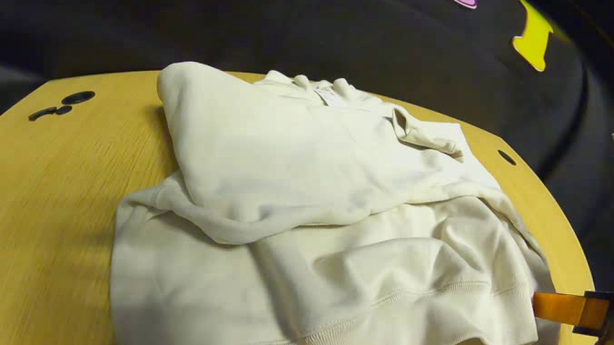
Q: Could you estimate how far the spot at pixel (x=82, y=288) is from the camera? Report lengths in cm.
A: 12.5cm
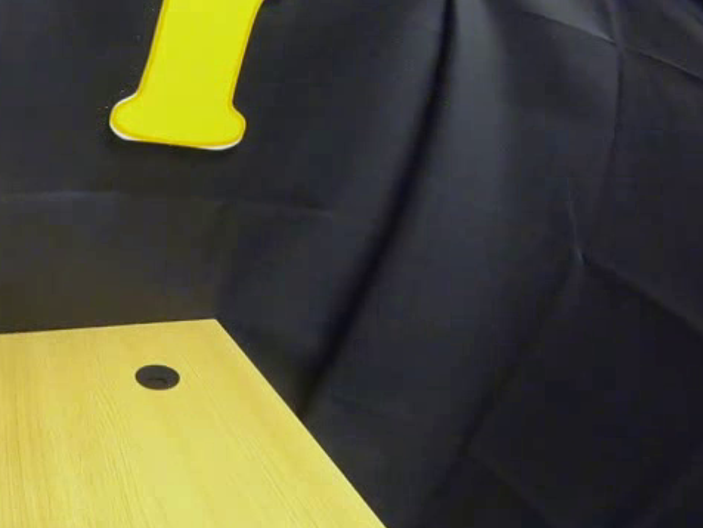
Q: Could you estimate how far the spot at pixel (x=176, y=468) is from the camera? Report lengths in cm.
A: 40.4cm
